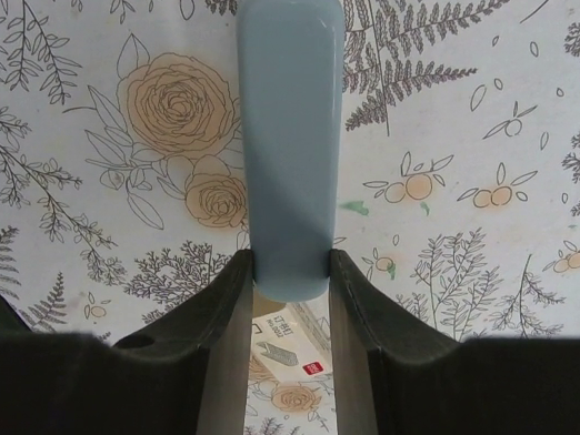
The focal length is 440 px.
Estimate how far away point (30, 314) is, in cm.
21.1
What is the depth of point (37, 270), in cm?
19.5
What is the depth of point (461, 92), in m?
0.157
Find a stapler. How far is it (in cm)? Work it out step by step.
Pixel: (287, 120)
Edge pixels: (242, 136), (339, 136)
Size in the image = 339 - 242 = 97 px
Actual size ≈ 2.7 cm
Distance from the camera = focal length · actual size / size in the image = 440 · 2.7 / 97 = 12.2 cm
